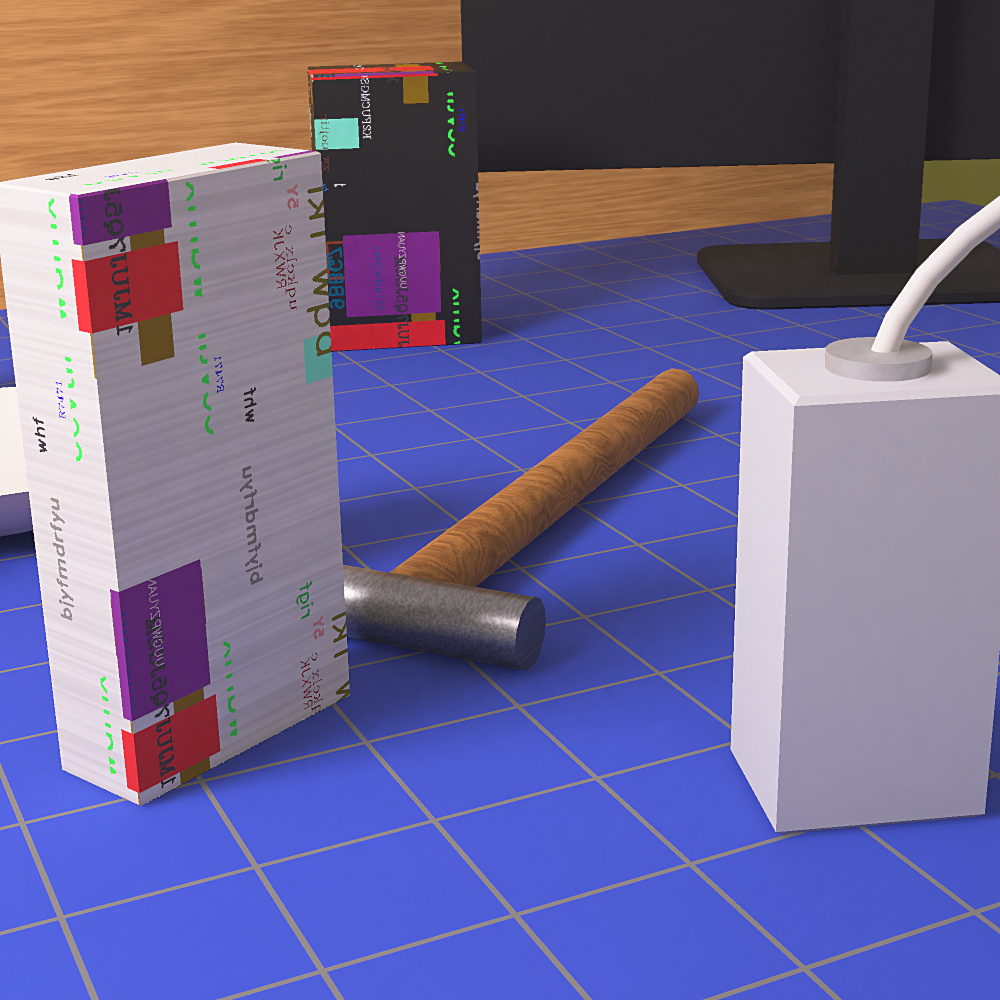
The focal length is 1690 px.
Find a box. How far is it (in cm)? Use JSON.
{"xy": [179, 454], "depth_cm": 50.3}
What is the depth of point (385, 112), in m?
0.985
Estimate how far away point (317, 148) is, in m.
0.986
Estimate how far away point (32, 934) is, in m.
0.458
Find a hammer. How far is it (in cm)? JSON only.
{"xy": [497, 535], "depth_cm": 67.7}
